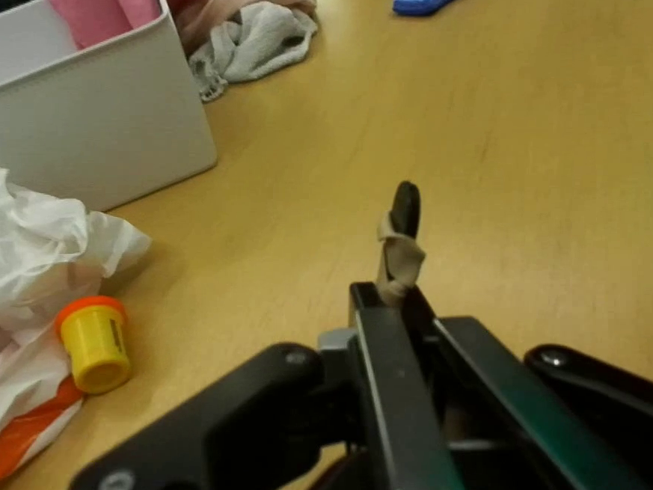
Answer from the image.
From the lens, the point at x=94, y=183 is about 53 cm away.
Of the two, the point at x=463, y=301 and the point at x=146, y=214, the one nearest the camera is the point at x=463, y=301.
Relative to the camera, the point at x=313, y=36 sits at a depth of 77 cm.
